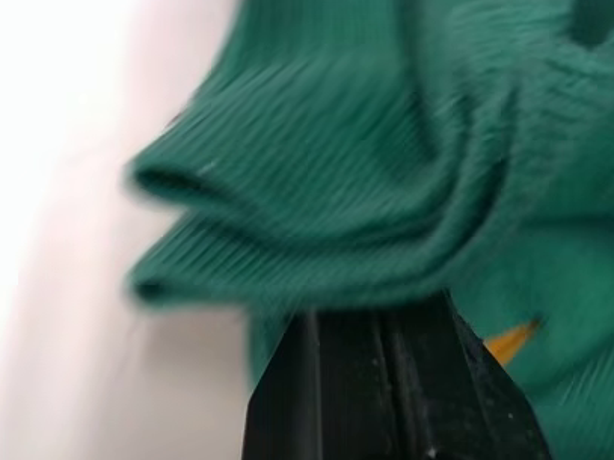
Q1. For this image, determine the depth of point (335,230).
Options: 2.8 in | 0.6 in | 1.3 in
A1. 2.8 in

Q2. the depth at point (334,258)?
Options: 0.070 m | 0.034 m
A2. 0.070 m

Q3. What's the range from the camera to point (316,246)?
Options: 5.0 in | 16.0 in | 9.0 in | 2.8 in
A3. 2.8 in

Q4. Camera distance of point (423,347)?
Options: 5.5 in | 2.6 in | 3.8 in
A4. 2.6 in

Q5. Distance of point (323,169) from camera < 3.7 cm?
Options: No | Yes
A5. No

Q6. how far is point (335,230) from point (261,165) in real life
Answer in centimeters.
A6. 1.2 cm.

